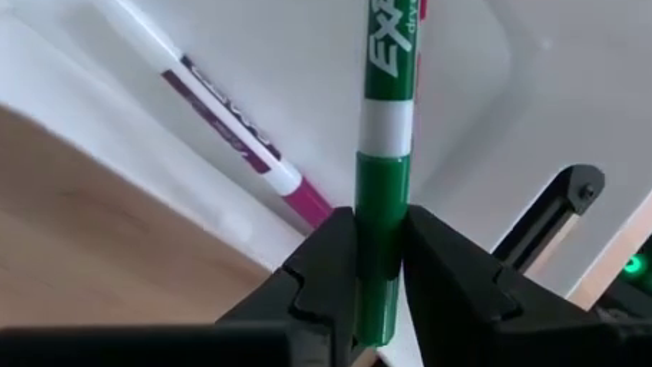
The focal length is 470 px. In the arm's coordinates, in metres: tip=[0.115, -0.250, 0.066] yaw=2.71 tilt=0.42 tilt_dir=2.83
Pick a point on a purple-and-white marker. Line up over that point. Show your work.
Purple-and-white marker: at (231, 124)
Spot straight below the gripper: (284, 137)
Offset right in the image ≈ -0.020 m
Offset up in the image ≈ 0.007 m
Image right, in the arm's axes = (cos(yaw), sin(yaw)) = (cos(2.71), sin(2.71)) = (-0.908, 0.418)
Image up, in the arm's axes = (-sin(yaw), cos(yaw)) = (-0.418, -0.908)
Move = offset right × image right + offset up × image up = -0.020 × (-0.908, 0.418) + 0.007 × (-0.418, -0.908) = (0.015, -0.015) m
New position = tip + move = (0.115, -0.250) + (0.015, -0.015) = (0.130, -0.265) m
Distance to move = √(0.015² + (-0.015)²) = 0.021 m
Already lined up (within 0.02 m)? 0.021 ≥ 0.02, so no
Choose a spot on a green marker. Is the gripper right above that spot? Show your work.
Green marker: at (383, 102)
Spot straight below the gripper: (284, 137)
Offset right in the image ≈ -0.007 m (as if seen from straight overhead; perspective puts the point's pixel right of the landing spot)
Offset up in the image ≈ 0.032 m
Image right, in the arm's axes = (cos(yaw), sin(yaw)) = (cos(2.71), sin(2.71)) = (-0.908, 0.418)
Image up, in the arm's axes = (-sin(yaw), cos(yaw)) = (-0.418, -0.908)
Move = offset right × image right + offset up × image up = -0.007 × (-0.908, 0.418) + 0.032 × (-0.418, -0.908) = (-0.007, -0.032) m
New position = tip + move = (0.115, -0.250) + (-0.007, -0.032) = (0.108, -0.282) m
Distance to move = √((-0.007)² + (-0.032)²) = 0.033 m
Lined up (within 0.02 m)? 0.033 ≥ 0.02, so no
